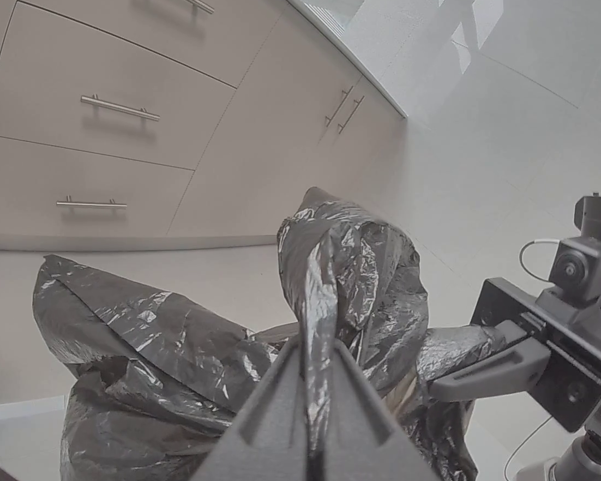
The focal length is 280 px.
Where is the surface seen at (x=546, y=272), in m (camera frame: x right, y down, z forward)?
(0.858, 0.145, 0.799)

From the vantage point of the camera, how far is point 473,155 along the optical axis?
36.56 inches

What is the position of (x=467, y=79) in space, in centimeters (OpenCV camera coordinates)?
(67.4, -62.6, 90.2)

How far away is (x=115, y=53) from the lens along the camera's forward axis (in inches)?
14.04

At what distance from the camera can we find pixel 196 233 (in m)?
0.83

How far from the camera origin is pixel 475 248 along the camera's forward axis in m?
0.95

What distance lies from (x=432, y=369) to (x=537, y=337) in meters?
0.07

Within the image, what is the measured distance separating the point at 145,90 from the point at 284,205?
0.64 metres

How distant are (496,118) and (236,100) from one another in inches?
37.02

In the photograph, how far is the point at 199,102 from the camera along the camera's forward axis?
528 millimetres

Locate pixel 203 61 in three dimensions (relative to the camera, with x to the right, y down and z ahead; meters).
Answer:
(-0.195, -0.341, 0.464)

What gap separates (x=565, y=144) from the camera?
28.07 inches

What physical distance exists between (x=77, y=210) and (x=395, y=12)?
1.50 meters

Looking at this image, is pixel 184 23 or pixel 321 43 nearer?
pixel 184 23

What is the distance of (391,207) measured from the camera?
1.15m

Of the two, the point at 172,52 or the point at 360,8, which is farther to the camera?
the point at 360,8

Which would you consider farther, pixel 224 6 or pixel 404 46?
pixel 404 46

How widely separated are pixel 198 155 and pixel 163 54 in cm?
25.7

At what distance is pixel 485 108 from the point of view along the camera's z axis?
87.6 centimetres

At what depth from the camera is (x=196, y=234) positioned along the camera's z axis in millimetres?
833

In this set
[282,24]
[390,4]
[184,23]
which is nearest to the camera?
[184,23]

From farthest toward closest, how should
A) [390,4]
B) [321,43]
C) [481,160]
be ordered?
[390,4] → [481,160] → [321,43]

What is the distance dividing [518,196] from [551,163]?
17.0 centimetres
